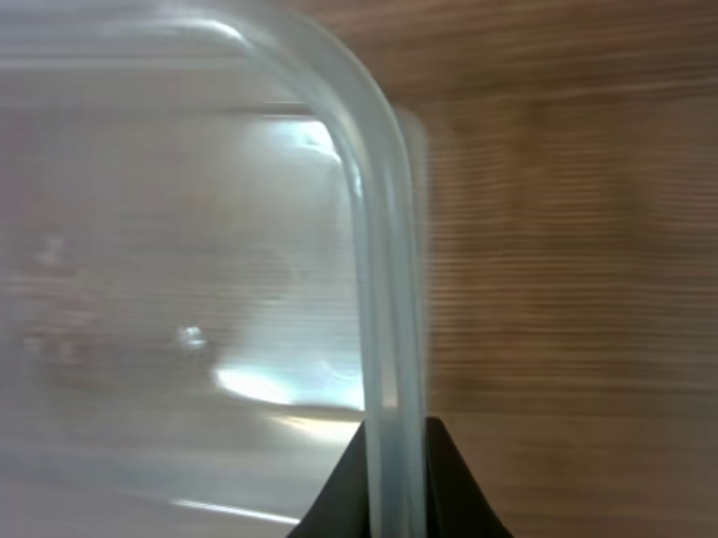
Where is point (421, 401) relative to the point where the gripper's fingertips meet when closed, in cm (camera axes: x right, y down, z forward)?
(1.7, 2.0, 10.2)

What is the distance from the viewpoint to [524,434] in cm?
19.1

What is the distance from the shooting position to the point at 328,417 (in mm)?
208

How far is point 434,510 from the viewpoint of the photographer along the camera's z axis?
0.060 meters

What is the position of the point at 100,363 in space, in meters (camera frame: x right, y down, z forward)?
(-0.113, 0.042, 0.225)

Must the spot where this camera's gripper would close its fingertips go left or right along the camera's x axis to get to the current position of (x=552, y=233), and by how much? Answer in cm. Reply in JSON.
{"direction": "right", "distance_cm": 5.8}

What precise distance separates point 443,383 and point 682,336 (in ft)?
0.296

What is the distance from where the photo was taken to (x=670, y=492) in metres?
0.185

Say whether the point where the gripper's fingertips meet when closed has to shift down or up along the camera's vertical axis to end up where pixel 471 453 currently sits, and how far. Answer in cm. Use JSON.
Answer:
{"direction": "down", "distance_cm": 4.4}

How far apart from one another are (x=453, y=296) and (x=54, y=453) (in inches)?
8.35

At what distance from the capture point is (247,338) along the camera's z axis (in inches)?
8.19

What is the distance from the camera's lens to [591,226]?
0.159m

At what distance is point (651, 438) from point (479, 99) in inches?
5.74

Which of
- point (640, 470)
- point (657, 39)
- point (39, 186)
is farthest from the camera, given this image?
point (39, 186)

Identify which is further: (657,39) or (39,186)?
(39,186)

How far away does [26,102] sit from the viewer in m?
0.200

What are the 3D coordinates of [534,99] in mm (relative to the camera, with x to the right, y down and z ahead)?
(56, -54, 150)

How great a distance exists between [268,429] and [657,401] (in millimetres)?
159

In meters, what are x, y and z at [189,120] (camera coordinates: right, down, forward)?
(-0.062, -0.055, 0.187)

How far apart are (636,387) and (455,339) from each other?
0.233ft

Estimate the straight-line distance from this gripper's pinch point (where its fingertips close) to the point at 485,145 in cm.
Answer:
10.4

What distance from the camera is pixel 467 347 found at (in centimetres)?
18.4

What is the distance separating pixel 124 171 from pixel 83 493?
166 mm

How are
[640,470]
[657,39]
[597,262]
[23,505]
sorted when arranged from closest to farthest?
[657,39] < [597,262] < [640,470] < [23,505]

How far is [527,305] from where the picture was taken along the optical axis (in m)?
0.173

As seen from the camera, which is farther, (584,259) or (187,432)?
(187,432)

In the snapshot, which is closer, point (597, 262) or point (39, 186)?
point (597, 262)
